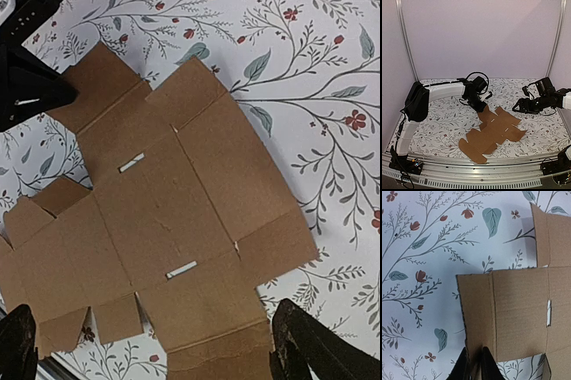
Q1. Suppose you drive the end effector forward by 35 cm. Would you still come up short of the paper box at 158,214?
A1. No.

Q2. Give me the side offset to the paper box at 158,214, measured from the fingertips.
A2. Right: 0.7 cm.

